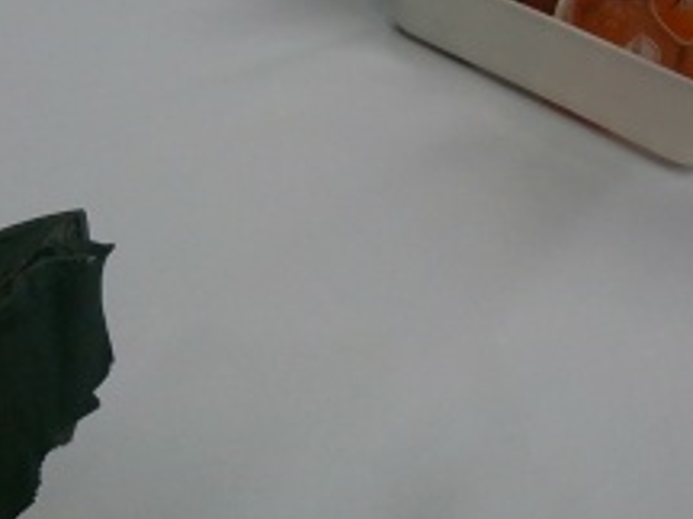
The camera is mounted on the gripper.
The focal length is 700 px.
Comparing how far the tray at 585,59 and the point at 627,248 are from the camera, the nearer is the point at 627,248.
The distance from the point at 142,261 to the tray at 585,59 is 10.4in.
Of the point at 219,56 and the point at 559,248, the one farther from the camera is the point at 219,56.
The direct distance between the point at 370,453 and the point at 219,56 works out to 9.4in.
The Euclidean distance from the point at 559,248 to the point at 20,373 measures 10.5in.
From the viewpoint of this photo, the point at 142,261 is 9.7in away.
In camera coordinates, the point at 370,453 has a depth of 8.2in.
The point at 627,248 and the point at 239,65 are 8.4in apart.
